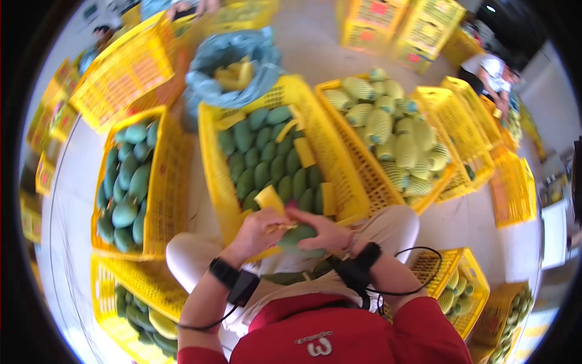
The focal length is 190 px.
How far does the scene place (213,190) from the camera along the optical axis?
488mm

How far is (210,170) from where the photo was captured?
502 millimetres

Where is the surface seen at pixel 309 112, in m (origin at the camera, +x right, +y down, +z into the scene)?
(0.020, -0.282, 0.704)

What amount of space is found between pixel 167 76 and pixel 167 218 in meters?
0.641

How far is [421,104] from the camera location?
763mm

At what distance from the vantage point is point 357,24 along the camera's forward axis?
107.2 cm

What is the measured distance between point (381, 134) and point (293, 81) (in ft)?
1.345

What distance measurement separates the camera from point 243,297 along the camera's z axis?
0.815 feet

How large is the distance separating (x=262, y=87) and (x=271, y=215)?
1.401 feet

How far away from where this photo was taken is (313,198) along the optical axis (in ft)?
2.449

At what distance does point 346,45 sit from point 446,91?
0.921m

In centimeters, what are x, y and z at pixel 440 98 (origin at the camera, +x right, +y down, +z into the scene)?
(96.5, -60.1, 94.9)

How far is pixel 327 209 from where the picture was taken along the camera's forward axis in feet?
2.387

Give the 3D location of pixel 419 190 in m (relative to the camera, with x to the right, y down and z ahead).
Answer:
(0.402, 0.025, 0.562)

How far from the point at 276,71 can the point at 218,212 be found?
484mm

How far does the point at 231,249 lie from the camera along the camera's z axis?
0.962ft

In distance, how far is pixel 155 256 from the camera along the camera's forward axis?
1.412 feet
